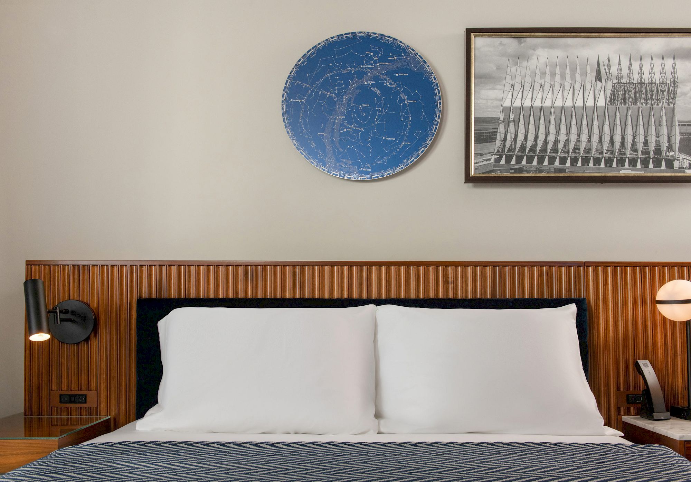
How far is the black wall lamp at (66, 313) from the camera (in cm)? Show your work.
Edge pixels: (26, 313), (94, 314)
Real span across the view ≈ 29.5 cm
Span in pixels = √((94 − 26)² + (314 − 313)²) = 68 px
Focal length ≈ 470 px
Depth = focal length × real span ÷ span in pixels = 470 × 29.5 ÷ 68 = 203.9 cm
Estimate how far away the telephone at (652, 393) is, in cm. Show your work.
Edge pixels: (647, 360), (654, 420)
Real span across the view ≈ 24.3 cm
Span in pixels = √((654 − 647)² + (420 − 360)²) = 60 px
Depth = focal length × real span ÷ span in pixels = 470 × 24.3 ÷ 60 = 190.3 cm
